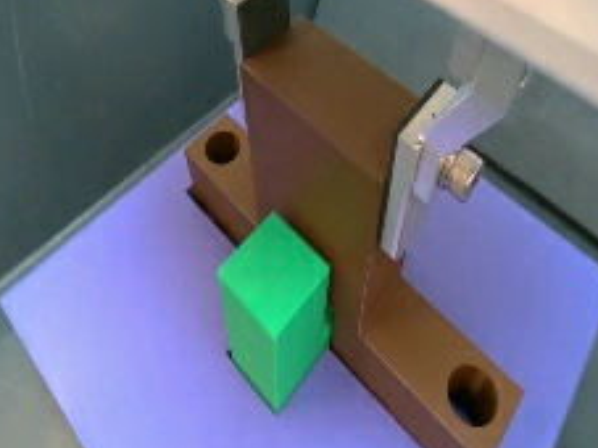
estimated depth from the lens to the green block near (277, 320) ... 5.6 inches
